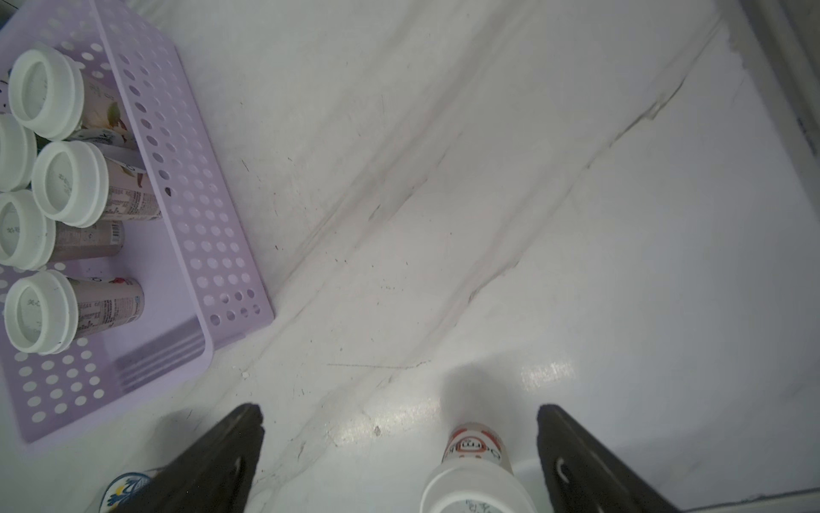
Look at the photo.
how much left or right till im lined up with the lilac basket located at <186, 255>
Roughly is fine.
Approximately 16cm left.
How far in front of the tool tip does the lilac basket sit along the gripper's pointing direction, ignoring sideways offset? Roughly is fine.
Estimated 13cm.
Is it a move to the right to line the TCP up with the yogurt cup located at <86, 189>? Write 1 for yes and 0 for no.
0
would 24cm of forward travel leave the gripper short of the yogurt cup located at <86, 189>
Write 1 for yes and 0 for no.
0
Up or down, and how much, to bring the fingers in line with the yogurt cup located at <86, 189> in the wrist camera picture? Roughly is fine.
I'd say 3cm up.
